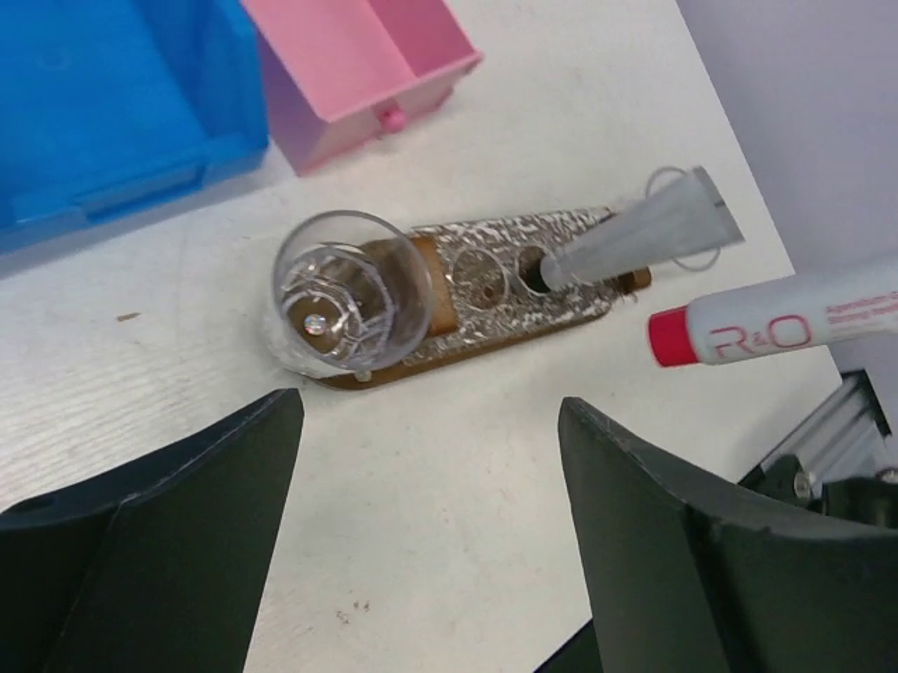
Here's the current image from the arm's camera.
**Question:** so is the blue compartmented bin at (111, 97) left of the tool tip or what
Answer yes or no.
**Answer:** Yes

**Question:** depth from camera for the dark wood tray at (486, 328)
[centimetres] Number only.
**Answer:** 33.6

**Question:** Tell me which way, left or right, the TCP should go for the white pink-capped toothpaste.
**Answer:** right

**Question:** Left/right offset of the dark wood tray with respect to the end effector (centimetres)? Number only. Count right as positive.
**Answer:** 2.7

**Question:** fingers to the pink square box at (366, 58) how far
[centimetres] Number only.
**Answer:** 38.7

